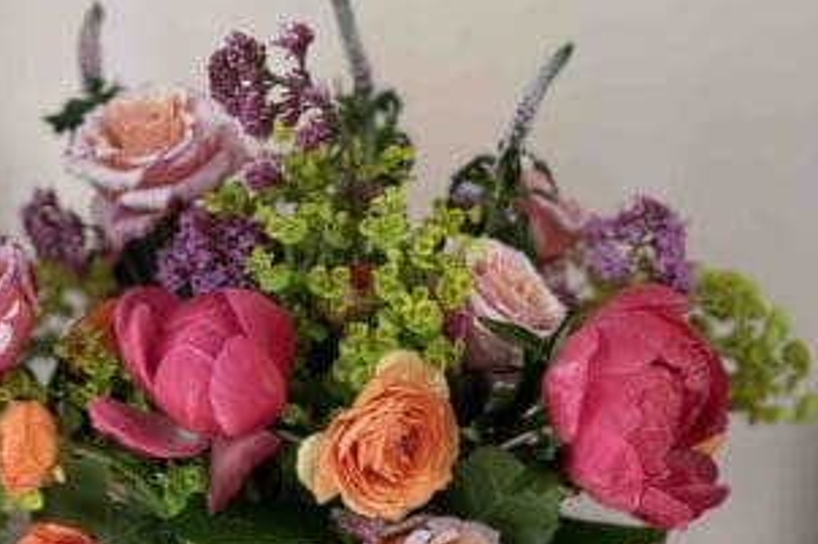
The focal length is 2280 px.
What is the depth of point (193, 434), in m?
1.186
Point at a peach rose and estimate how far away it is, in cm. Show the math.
Location: (153, 155)
Edges: (93, 185), (231, 120)
Apparent size = √((231 - 93)² + (185 - 120)²) = 153 px
True size ≈ 8.6 cm
Depth = focal length · true size / apparent size = 2280 · 8.6 / 153 = 128.2 cm
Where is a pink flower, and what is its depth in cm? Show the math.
Location: (640, 407)
Edges: (621, 293), (662, 529)
Apparent size = √((662 - 621)² + (529 - 293)²) = 240 px
True size ≈ 12.0 cm
Depth = focal length · true size / apparent size = 2280 · 12.0 / 240 = 114.0 cm
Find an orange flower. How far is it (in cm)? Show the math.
Location: (385, 442)
Edges: (326, 502), (442, 374)
Apparent size = √((442 - 326)² + (502 - 374)²) = 173 px
True size ≈ 8.6 cm
Depth = focal length · true size / apparent size = 2280 · 8.6 / 173 = 113.3 cm
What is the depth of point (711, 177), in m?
1.655
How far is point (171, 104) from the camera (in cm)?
128.1
